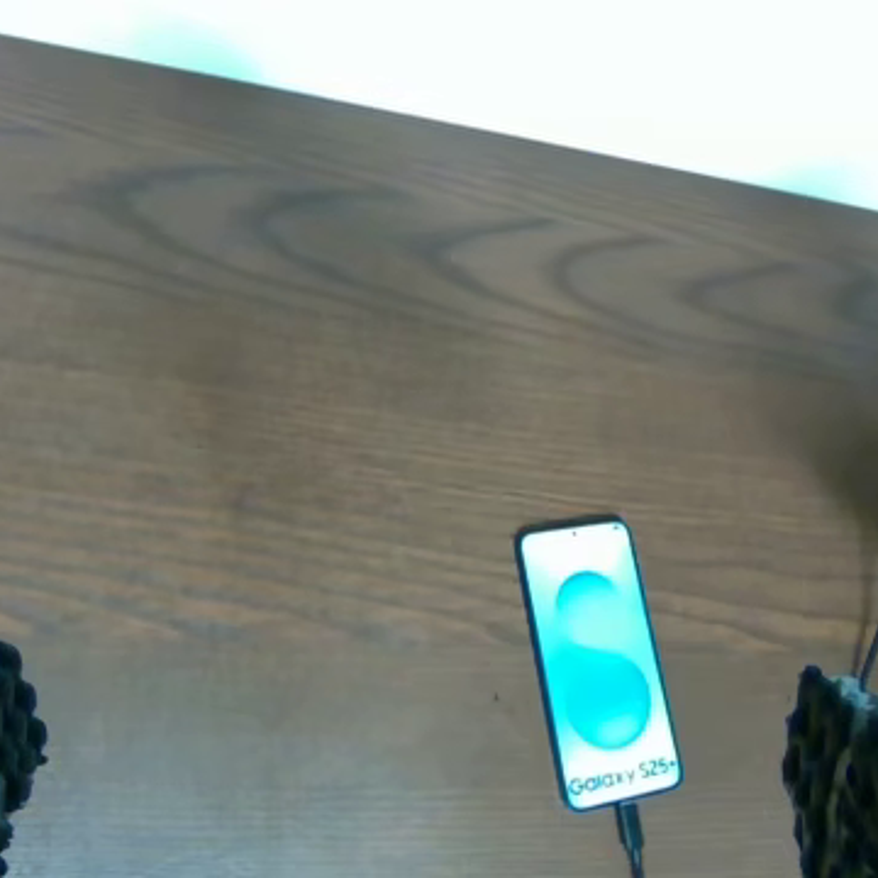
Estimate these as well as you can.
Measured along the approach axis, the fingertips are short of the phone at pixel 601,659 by 290mm.
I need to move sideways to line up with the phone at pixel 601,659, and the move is 107mm to the right.
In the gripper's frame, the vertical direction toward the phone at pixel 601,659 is down.
